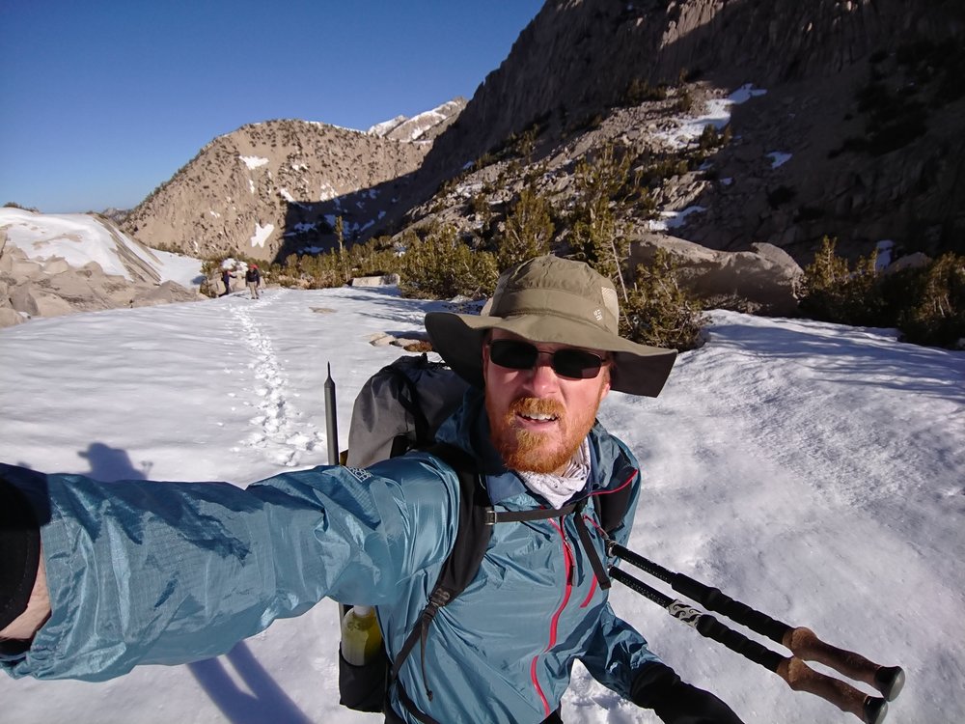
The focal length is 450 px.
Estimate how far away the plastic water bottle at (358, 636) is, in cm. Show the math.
Edges: (361, 606), (361, 665)
True size ≈ 19.9 cm
Size in pixels = 665 − 606 = 59 px
Depth = focal length × true size ÷ size in pixels = 450 × 19.9 ÷ 59 = 151.8 cm
